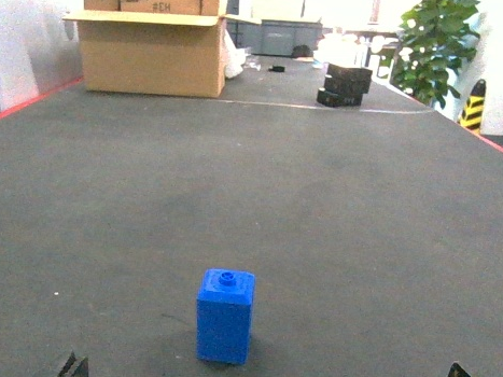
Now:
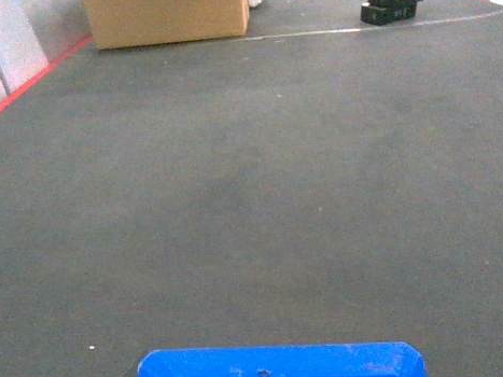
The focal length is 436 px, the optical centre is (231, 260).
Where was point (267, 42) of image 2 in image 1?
[236, 105]
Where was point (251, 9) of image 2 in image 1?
[227, 79]
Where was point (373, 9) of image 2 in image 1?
[327, 93]
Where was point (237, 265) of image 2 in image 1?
[183, 252]
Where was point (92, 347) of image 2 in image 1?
[56, 293]
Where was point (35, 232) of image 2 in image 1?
[14, 214]
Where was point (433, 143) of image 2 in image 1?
[354, 191]
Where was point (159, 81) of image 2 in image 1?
[138, 120]
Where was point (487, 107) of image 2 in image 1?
[401, 173]
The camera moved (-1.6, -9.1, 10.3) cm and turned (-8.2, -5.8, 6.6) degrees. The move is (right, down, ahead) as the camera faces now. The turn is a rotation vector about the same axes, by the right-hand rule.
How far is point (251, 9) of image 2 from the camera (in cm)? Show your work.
In image 1: (227, 79)
Lens distortion: small
Corrected for the turn = (227, 79) rotated by (8.2, 5.8, -6.6) degrees = (246, 0)
Disparity in y = 0 - 9 = -9 px, too small to triangulate
Estimated depth ≈ 160.9 cm
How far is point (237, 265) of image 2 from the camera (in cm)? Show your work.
In image 1: (183, 252)
Lens distortion: small
Corrected for the turn = (183, 252) rotated by (8.2, 5.8, -6.6) degrees = (223, 192)
Disparity in y = 192 - 265 = -73 px
Pixels from centre = 192 - 260 = -68 px
Depth = (focal length × move down - pixels from centre × move ahead) / disparity = (436 × (-9.1) - (-68) × 10.3) / (-73) = (-3967.6 - (-700.4)) / (-73) = -3267.2 / (-73) = 44.8 cm
